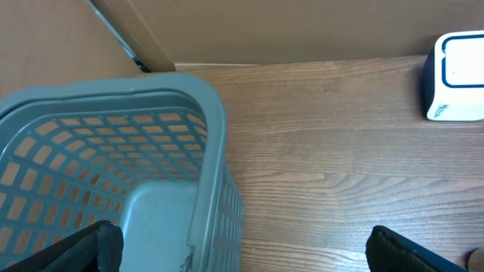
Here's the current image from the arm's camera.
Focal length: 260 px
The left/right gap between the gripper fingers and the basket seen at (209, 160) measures 1 inch left.
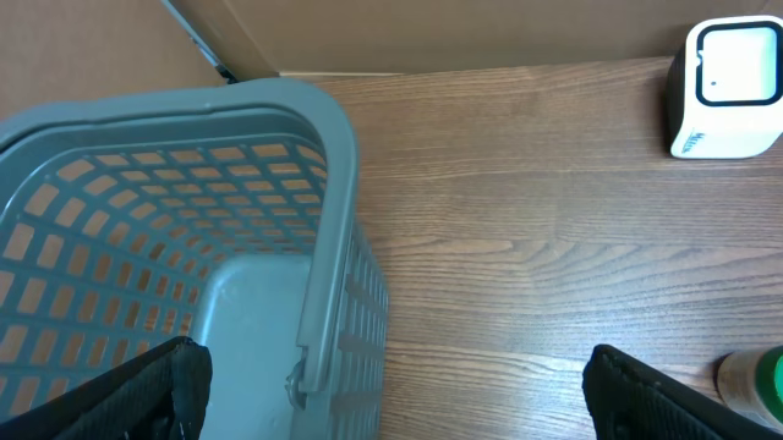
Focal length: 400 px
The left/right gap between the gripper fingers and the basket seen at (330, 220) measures 1 inch left.
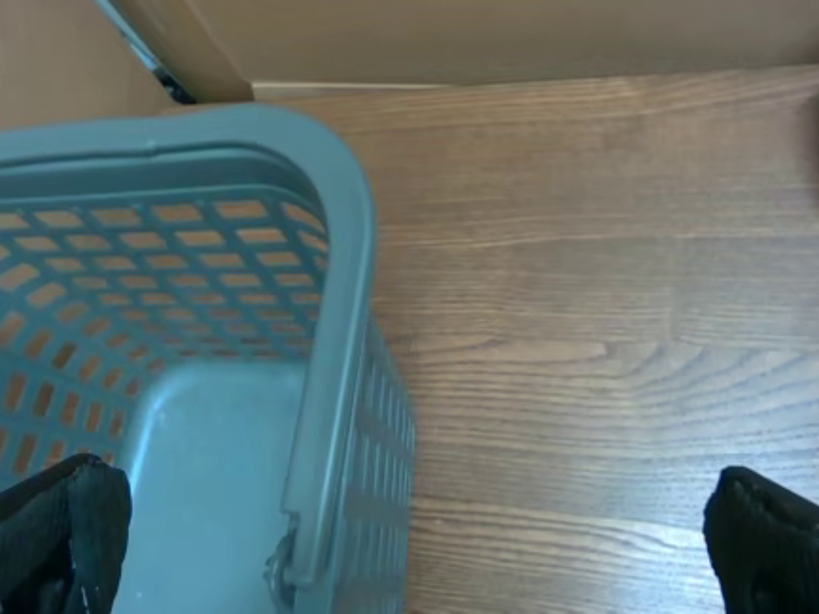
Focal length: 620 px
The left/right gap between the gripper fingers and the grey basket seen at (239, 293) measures 4 inches left.
